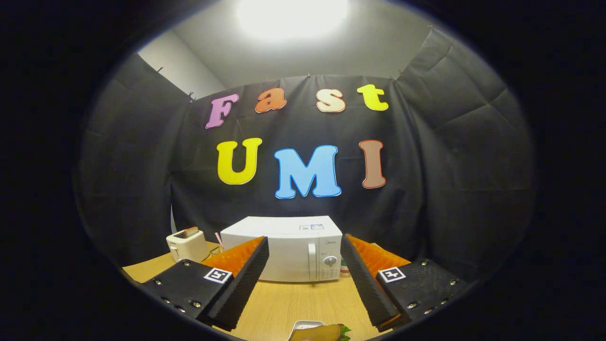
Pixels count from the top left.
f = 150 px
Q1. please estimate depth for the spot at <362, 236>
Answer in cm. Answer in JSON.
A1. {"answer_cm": 75.1}

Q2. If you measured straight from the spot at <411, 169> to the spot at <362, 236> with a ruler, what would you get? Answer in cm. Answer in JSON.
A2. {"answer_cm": 50.4}

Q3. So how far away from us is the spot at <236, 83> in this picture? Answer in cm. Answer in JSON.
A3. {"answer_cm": 197.4}

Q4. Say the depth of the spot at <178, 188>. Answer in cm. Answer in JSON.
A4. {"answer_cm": 82.7}

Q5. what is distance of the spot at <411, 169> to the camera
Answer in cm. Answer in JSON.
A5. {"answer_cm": 73.4}

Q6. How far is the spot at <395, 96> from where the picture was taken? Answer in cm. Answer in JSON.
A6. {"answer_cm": 82.8}

